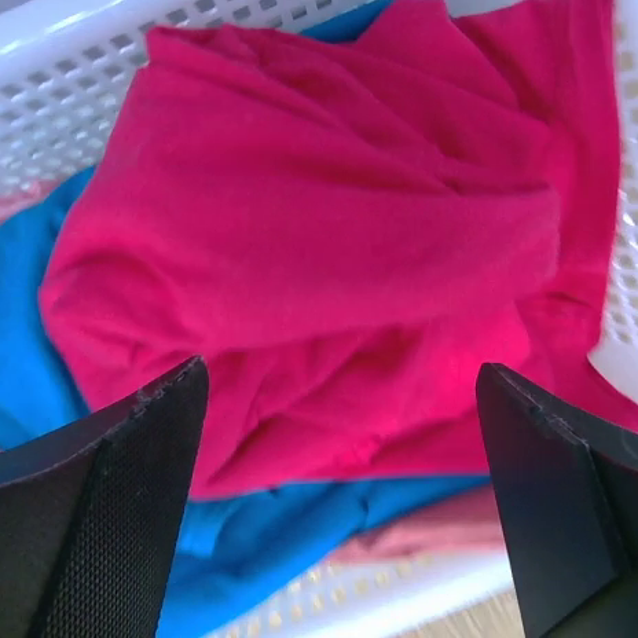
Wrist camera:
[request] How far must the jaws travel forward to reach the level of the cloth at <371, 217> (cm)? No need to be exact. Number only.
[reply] 7
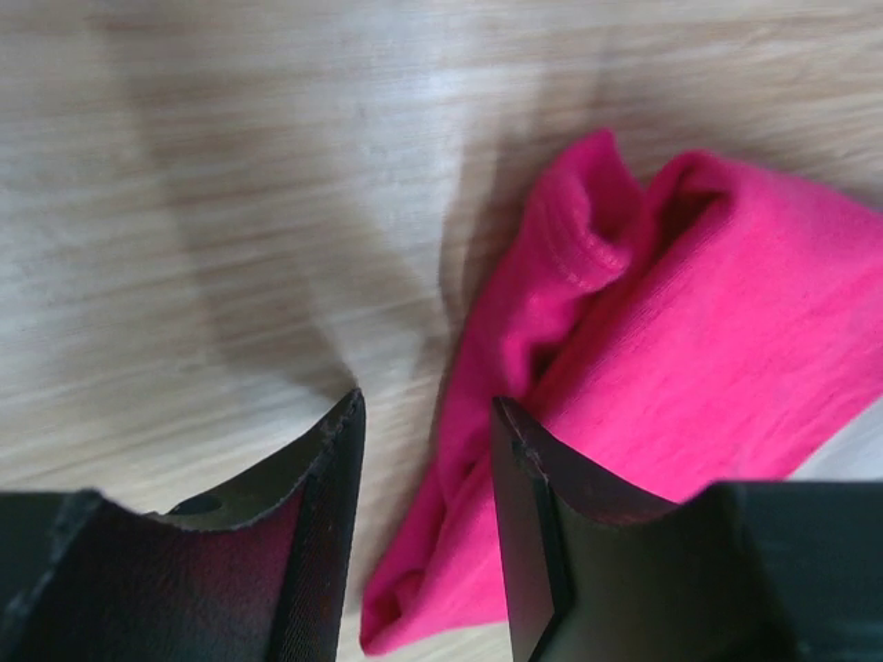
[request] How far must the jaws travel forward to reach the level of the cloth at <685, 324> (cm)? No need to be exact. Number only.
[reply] 1
